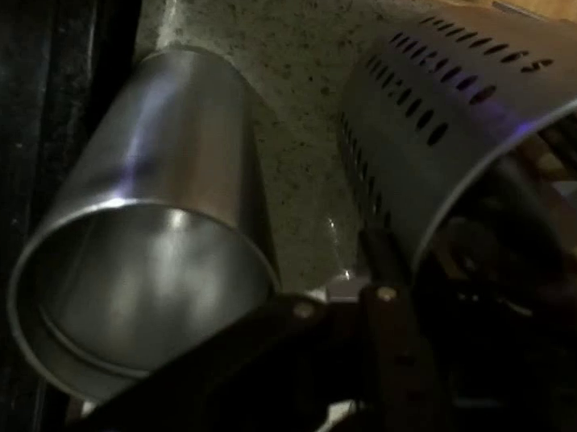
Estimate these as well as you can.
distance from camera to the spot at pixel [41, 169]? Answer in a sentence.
It's 29.0cm away.
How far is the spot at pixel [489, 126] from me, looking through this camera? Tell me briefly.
About 14.0cm from the camera.
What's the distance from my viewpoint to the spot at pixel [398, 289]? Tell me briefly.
Around 13.3cm.
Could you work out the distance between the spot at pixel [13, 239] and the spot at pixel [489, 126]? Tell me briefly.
Somewhere around 26.0cm.
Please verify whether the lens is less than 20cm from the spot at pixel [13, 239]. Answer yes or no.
No
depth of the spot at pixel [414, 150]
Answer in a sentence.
I'd say 16.5cm.
